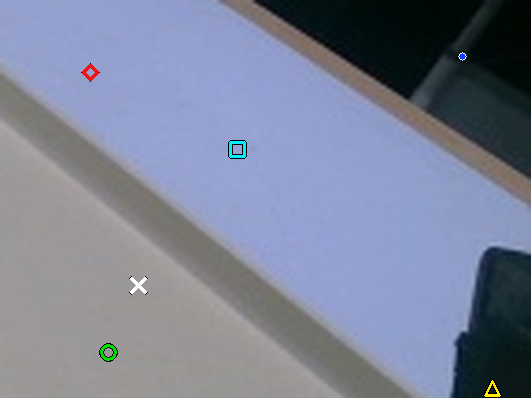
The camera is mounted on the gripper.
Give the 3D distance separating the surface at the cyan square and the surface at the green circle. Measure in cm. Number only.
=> 14.6
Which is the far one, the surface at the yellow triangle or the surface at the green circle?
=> surface at the green circle
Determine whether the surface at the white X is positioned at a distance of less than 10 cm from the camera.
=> no
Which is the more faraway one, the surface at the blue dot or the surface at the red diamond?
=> surface at the blue dot
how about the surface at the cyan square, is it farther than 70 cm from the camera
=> no
